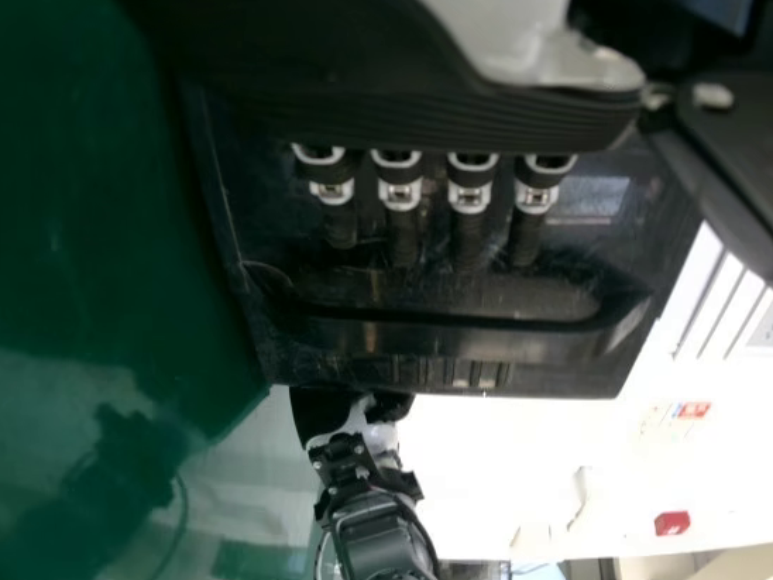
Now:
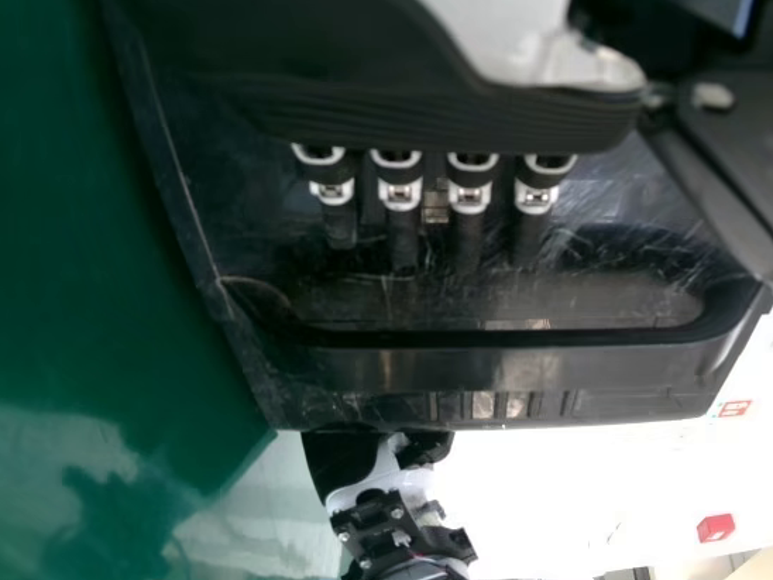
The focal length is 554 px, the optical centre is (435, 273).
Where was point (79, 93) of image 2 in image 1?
[152, 126]
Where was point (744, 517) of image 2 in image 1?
[700, 514]
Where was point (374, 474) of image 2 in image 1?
[346, 426]
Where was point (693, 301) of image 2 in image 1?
[594, 302]
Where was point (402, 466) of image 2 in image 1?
[369, 421]
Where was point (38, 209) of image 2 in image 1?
[125, 210]
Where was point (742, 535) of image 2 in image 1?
[697, 532]
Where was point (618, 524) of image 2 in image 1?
[580, 512]
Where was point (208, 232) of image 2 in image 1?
[238, 229]
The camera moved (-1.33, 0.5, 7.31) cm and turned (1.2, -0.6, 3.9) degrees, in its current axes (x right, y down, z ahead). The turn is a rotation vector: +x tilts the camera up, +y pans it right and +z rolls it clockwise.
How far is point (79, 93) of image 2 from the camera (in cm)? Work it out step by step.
Match in image 1: (152, 126)
Lens distortion: too large to triangulate
Depth ~ 14.4 cm
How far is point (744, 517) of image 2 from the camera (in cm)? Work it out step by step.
Match in image 1: (700, 514)
Lens distortion: too large to triangulate
Depth ~ 105.4 cm
